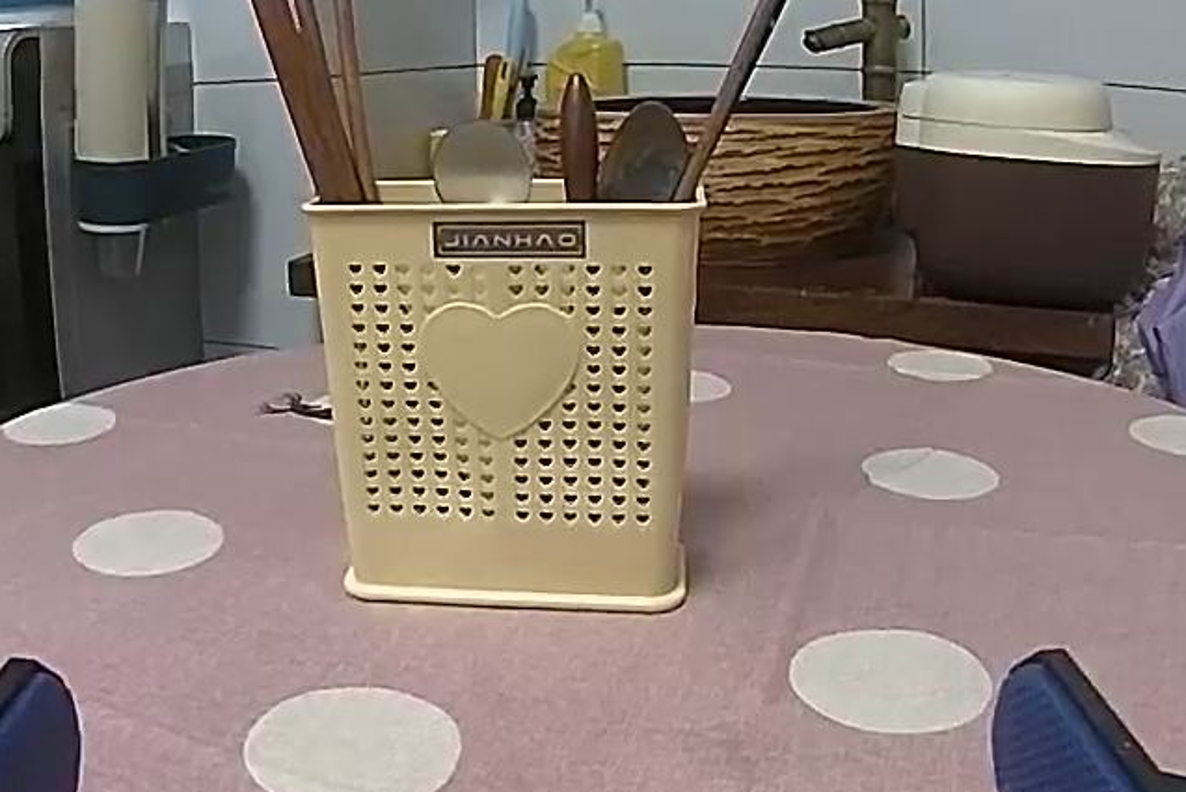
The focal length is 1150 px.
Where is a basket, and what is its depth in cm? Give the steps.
Location: (507, 351)
Opposite edges: (330, 387), (687, 402)
Size in pixels = √((687 - 330)² + (402 - 387)²) = 357 px
Real size ≈ 13.0 cm
Depth = focal length × real size / size in pixels = 1150 × 13.0 / 357 = 41.9 cm
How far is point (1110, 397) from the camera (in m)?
0.652
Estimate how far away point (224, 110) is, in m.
1.214
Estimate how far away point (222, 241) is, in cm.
125.4
